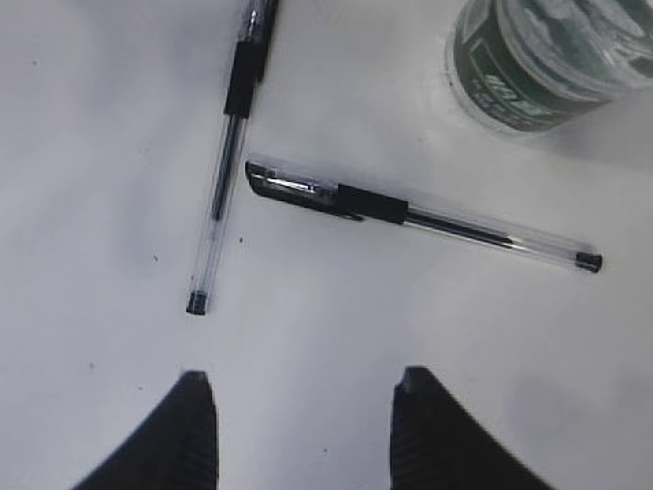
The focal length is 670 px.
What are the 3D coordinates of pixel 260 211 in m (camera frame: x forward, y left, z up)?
(0.284, 0.028, 0.014)

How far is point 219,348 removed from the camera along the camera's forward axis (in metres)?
0.28

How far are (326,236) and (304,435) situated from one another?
8.5 cm

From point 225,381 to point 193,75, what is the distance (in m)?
0.13

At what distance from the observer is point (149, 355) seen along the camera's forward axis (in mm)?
282

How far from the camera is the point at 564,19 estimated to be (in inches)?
7.11

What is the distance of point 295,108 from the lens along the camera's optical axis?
28.5 centimetres

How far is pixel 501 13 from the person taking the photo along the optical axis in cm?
20.5

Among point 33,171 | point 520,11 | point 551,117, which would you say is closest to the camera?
point 520,11

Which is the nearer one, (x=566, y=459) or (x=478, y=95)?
(x=478, y=95)

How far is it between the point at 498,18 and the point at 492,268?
0.373 feet

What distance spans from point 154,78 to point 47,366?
12.9cm

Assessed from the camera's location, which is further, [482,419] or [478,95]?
[482,419]

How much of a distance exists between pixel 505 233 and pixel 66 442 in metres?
0.20

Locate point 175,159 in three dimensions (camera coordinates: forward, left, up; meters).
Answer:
(0.283, 0.064, 0.036)

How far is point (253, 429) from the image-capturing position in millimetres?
283

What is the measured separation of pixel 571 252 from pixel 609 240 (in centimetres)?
1.7

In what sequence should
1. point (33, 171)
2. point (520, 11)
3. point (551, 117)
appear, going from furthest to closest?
point (33, 171), point (551, 117), point (520, 11)

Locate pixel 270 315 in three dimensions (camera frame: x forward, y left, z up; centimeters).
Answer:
(28.4, 2.4, -3.0)

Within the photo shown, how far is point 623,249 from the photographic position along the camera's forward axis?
0.29m

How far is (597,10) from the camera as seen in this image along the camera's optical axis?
0.17 meters

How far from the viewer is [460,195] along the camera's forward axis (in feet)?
0.94
